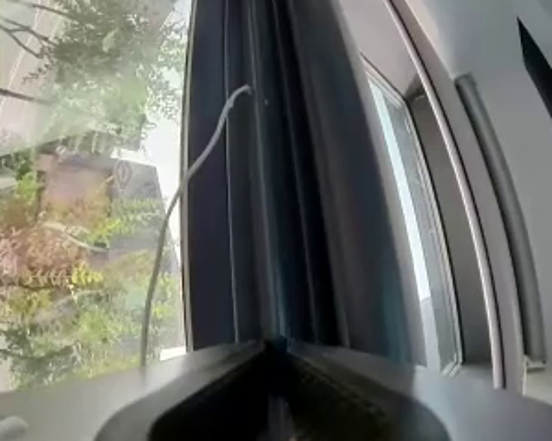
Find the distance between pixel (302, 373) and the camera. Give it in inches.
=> 3.6 inches
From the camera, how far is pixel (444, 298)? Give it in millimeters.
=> 597 millimeters
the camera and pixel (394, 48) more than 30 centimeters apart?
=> yes
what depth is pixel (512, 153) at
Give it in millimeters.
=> 544 millimeters
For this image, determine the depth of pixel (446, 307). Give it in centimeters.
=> 59.3 centimeters
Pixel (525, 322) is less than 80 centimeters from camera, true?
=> yes
